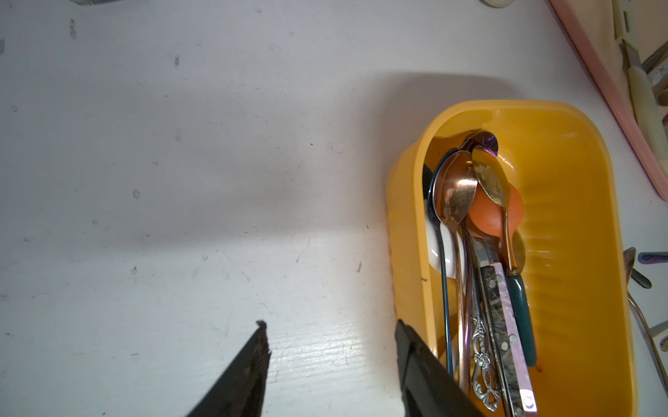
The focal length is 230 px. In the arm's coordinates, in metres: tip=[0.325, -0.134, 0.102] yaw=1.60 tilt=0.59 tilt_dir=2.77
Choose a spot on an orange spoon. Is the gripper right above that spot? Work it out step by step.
Orange spoon: pixel (495, 216)
Spot straight below the gripper: (303, 281)
Gap right in the image ≈ 0.144 m
Gap up in the image ≈ 0.047 m
Image right, in the arm's axes = (cos(yaw), sin(yaw)) = (cos(1.60), sin(1.60)) = (-0.029, 1.000)
Image up, in the arm's axes = (-sin(yaw), cos(yaw)) = (-1.000, -0.029)
Move = gap right × image right + gap up × image up = 0.144 × (-0.029, 1.000) + 0.047 × (-1.000, -0.029) = (-0.051, 0.143) m
Goal = tip + move = (0.325, -0.134) + (-0.051, 0.143) = (0.274, 0.009) m
Length of the move = √((-0.051)² + 0.143²) = 0.152 m
Lined up (within 0.02 m)? 0.152 ≥ 0.02, so no
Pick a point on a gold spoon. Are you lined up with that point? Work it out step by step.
Gold spoon: pixel (492, 183)
Spot straight below the gripper: (303, 281)
Gap right in the image ≈ 0.137 m
Gap up in the image ≈ 0.070 m
Image right, in the arm's axes = (cos(yaw), sin(yaw)) = (cos(1.60), sin(1.60)) = (-0.029, 1.000)
Image up, in the arm's axes = (-sin(yaw), cos(yaw)) = (-1.000, -0.029)
Move = gap right × image right + gap up × image up = 0.137 × (-0.029, 1.000) + 0.070 × (-1.000, -0.029) = (-0.074, 0.135) m
Goal = tip + move = (0.325, -0.134) + (-0.074, 0.135) = (0.251, 0.001) m
Length of the move = √((-0.074)² + 0.135²) = 0.154 m
Lined up (within 0.02 m)? 0.154 ≥ 0.02, so no
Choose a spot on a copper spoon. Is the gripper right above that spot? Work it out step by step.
Copper spoon: pixel (458, 192)
Spot straight below the gripper: (303, 281)
Gap right in the image ≈ 0.110 m
Gap up in the image ≈ 0.064 m
Image right, in the arm's axes = (cos(yaw), sin(yaw)) = (cos(1.60), sin(1.60)) = (-0.029, 1.000)
Image up, in the arm's axes = (-sin(yaw), cos(yaw)) = (-1.000, -0.029)
Move = gap right × image right + gap up × image up = 0.110 × (-0.029, 1.000) + 0.064 × (-1.000, -0.029) = (-0.067, 0.108) m
Goal = tip + move = (0.325, -0.134) + (-0.067, 0.108) = (0.258, -0.026) m
Length of the move = √((-0.067)² + 0.108²) = 0.127 m
Lined up (within 0.02 m)? 0.127 ≥ 0.02, so no
